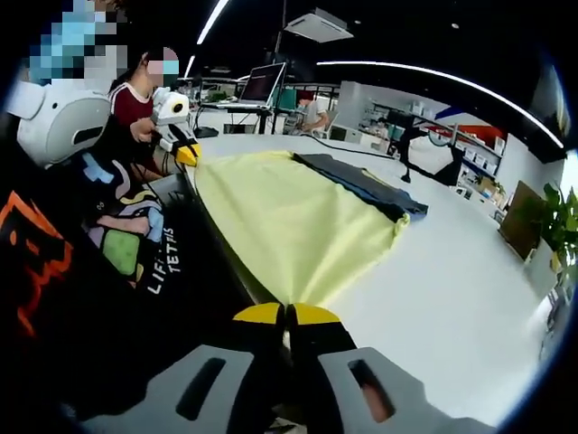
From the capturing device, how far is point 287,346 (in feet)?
0.338

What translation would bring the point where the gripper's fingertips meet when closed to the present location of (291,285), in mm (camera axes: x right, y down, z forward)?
(-8, -4, 7)

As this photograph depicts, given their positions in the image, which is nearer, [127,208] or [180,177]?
[127,208]

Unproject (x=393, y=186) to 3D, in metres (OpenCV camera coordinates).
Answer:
(0.280, -0.078, 0.442)

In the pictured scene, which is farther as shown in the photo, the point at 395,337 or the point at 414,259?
the point at 414,259

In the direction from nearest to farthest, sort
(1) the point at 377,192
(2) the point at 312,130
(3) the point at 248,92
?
(1) the point at 377,192
(3) the point at 248,92
(2) the point at 312,130

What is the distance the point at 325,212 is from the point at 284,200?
57mm

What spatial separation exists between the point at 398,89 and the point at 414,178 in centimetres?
563.6

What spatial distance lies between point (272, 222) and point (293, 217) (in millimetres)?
29

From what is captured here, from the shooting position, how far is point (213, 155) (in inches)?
15.59

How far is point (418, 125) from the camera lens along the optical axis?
3.861 m

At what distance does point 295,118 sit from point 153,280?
2.574 metres

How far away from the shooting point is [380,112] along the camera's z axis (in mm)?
4675

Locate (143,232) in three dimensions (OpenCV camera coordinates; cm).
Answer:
(-15.1, 1.7, 15.8)

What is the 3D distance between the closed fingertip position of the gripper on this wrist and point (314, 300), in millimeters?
12

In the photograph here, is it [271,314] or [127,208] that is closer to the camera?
[271,314]

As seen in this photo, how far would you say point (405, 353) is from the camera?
0.311 ft

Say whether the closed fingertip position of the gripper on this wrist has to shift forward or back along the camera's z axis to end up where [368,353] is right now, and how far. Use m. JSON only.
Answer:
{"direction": "back", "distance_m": 0.075}

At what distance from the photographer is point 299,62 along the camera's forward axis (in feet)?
5.562

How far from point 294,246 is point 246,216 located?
0.213 feet

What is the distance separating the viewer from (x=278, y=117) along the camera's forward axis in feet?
7.150

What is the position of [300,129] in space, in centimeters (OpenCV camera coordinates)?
(17.8, -114.1, 232.4)

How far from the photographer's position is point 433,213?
0.348 metres

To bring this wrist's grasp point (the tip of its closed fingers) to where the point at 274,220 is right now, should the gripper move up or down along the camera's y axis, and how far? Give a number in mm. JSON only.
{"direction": "up", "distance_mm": 51}

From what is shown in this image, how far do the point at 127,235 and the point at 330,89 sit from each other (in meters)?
7.306

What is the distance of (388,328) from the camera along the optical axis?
11.5cm

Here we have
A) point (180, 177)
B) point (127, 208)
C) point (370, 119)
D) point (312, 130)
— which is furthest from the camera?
point (370, 119)
